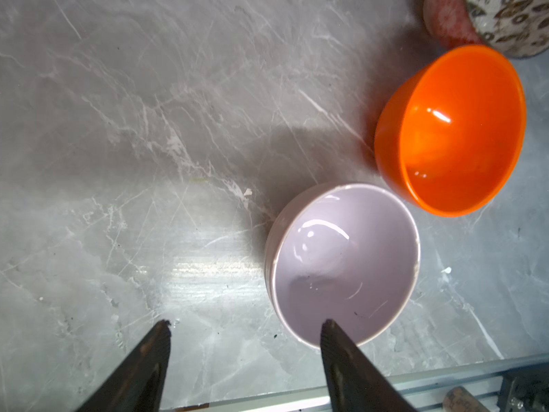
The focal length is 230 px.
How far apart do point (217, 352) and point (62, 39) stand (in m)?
0.26

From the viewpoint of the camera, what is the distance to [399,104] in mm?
172

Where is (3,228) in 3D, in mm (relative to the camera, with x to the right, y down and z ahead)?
(-197, 16, 145)

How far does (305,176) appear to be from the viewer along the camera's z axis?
8.34 inches

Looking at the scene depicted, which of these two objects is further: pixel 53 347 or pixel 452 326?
pixel 452 326

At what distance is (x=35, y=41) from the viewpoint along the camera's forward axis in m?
0.13

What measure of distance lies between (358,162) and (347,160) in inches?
0.46

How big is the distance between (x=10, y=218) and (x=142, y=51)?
14.8 centimetres

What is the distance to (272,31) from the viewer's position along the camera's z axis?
18.1cm

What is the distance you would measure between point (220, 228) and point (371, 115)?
0.17 metres

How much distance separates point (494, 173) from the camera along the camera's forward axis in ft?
0.67

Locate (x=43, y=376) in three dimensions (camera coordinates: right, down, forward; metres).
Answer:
(-0.190, 0.132, 0.170)

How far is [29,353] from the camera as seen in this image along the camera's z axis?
16.4 cm

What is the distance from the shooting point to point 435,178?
0.733 feet

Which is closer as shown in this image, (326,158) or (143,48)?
(143,48)

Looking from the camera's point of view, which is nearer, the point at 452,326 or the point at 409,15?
the point at 409,15

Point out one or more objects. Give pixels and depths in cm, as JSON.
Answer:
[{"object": "bowl whole", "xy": [453, 132], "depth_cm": 21.8}]

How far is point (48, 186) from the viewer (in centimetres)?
14.9
